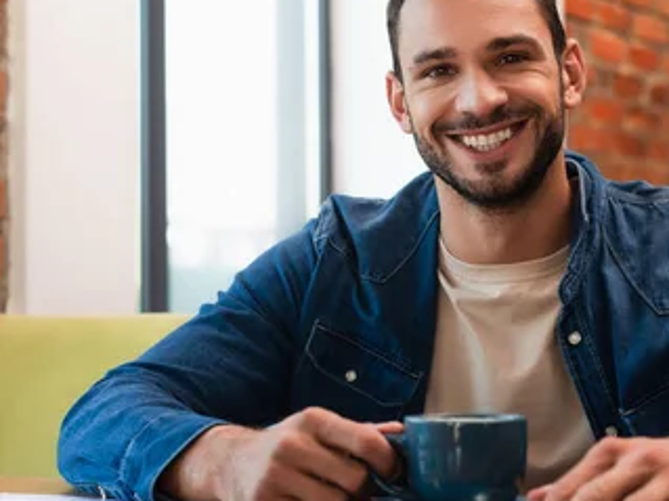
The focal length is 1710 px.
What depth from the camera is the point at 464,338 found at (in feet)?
6.00

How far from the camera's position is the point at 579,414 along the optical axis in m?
1.77

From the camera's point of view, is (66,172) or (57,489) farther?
(66,172)

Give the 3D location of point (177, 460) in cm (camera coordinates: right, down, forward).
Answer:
(-13, 17, 142)

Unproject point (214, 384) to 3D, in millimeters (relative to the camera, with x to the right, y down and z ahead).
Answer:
(-125, 140, 1790)

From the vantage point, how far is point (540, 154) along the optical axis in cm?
181

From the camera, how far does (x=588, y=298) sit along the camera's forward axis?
1.74m

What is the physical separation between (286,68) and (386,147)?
29 centimetres

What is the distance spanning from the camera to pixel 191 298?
3.42 meters

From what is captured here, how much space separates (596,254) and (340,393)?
12.1 inches

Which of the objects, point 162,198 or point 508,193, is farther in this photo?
point 162,198

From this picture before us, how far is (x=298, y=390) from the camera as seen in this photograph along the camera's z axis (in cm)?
184

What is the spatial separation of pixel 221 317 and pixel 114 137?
39.5 inches

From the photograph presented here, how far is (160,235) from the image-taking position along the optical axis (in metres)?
3.33

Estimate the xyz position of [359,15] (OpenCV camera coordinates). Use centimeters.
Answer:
(6, -54, 393)

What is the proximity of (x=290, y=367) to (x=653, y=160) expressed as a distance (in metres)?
2.89

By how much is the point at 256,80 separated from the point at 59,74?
1.12 m

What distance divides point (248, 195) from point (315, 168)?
285 millimetres

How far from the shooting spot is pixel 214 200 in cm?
357

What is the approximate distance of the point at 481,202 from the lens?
1.82 m

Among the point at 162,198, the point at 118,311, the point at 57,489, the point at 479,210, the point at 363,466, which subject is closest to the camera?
the point at 363,466

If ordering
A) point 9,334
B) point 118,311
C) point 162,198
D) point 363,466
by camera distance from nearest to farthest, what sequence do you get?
point 363,466, point 9,334, point 118,311, point 162,198
